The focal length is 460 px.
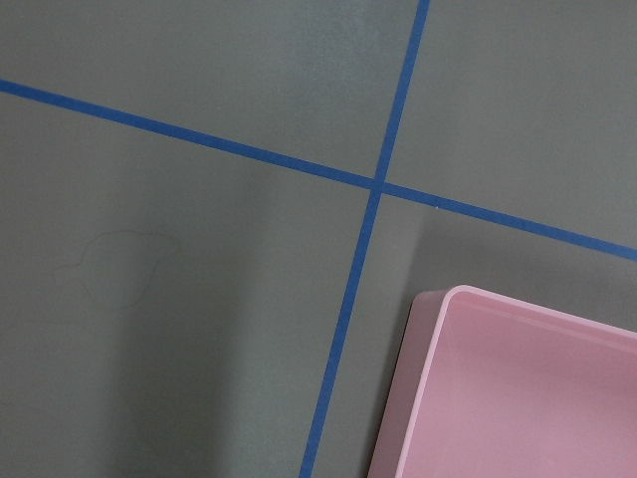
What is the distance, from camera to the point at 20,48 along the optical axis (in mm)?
395

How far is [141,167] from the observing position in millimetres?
397

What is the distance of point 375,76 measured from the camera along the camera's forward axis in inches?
16.39

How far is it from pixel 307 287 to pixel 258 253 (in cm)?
5.2

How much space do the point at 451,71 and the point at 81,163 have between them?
1.110 feet

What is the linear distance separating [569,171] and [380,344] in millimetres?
236

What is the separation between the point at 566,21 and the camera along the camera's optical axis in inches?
17.04

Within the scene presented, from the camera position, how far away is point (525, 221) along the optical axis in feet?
1.377

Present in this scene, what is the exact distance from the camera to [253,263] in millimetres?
400

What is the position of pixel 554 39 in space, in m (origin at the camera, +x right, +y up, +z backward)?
(0.221, 0.186, -0.431)

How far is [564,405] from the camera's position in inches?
16.10

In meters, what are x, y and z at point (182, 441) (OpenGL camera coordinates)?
(-0.116, -0.173, -0.389)

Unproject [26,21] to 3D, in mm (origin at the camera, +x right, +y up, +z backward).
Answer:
(-254, 187, -397)

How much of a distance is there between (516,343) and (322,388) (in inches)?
6.93

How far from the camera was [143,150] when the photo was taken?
39.8 centimetres

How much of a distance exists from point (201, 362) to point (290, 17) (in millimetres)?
314

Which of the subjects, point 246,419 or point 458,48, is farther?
point 458,48

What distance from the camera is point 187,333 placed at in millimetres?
394

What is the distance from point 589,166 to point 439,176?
0.470 ft

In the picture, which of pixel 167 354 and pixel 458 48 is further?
pixel 458 48
